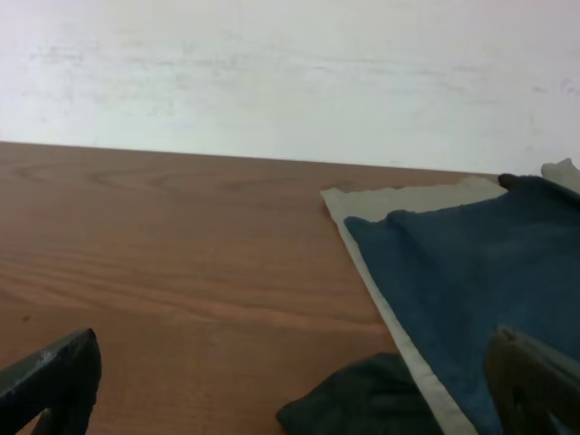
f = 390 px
Prompt: Would the hand remain short of the navy cloth at pixel [540, 260] following a 0.46 metres forward move along its axis?
(A) No
(B) Yes
Response: A

Prompt: Is the navy cloth at pixel [540, 260] located on the left relative to the gripper in this image?
(A) No
(B) Yes
Response: A

